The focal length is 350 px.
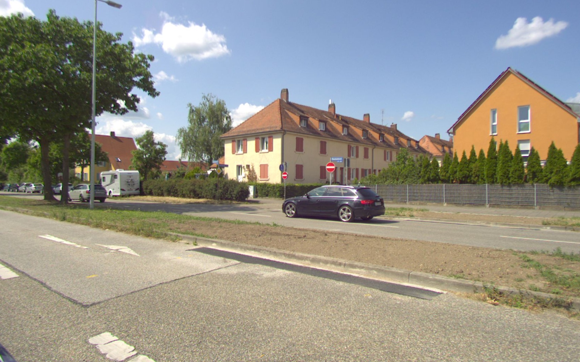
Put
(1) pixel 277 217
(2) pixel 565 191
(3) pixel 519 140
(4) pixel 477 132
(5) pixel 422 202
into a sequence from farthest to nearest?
1. (4) pixel 477 132
2. (3) pixel 519 140
3. (5) pixel 422 202
4. (2) pixel 565 191
5. (1) pixel 277 217

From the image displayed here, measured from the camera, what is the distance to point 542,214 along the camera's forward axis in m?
15.9

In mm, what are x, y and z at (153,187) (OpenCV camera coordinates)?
(-13615, 675, 34444)

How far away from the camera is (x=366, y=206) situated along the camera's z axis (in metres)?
13.1

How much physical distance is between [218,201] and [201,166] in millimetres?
23787

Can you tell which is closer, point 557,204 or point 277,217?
point 277,217

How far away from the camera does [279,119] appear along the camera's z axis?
35.2m

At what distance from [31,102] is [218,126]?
97.4ft

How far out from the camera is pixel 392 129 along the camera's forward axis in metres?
61.7

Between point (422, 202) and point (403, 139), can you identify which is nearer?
point (422, 202)

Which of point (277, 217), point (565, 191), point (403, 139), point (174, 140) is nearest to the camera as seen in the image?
point (277, 217)

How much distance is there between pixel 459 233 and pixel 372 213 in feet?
9.81

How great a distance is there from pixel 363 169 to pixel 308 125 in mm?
11060

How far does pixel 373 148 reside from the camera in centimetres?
4740

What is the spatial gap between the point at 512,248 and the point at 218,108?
45131 millimetres

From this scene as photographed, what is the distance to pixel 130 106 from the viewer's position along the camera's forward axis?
19938mm

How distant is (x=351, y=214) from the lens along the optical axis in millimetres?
13538

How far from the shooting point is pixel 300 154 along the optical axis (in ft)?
117

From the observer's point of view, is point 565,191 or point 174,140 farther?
point 174,140

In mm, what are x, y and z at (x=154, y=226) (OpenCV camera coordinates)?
(-4063, 1325, 10346)

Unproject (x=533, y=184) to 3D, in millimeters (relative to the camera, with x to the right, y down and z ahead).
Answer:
(12189, 164, 18295)

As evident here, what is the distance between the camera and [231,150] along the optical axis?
125ft

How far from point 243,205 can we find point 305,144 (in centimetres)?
1254
